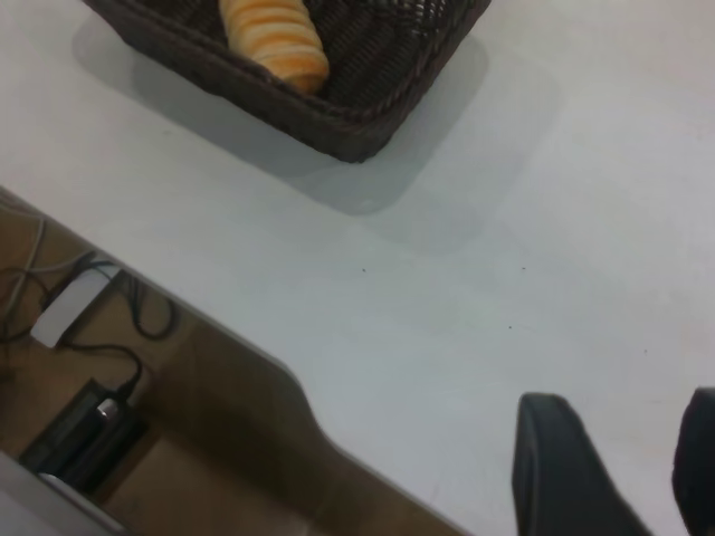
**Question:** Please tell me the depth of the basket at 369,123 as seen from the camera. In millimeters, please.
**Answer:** ~402 mm

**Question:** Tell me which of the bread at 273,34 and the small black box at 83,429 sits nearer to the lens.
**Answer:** the bread

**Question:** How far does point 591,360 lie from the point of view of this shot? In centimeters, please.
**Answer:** ~44 cm

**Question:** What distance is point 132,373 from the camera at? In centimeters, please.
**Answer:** ~124 cm

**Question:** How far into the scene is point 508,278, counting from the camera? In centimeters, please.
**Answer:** ~46 cm

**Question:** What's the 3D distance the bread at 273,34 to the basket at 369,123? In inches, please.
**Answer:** ~4 in

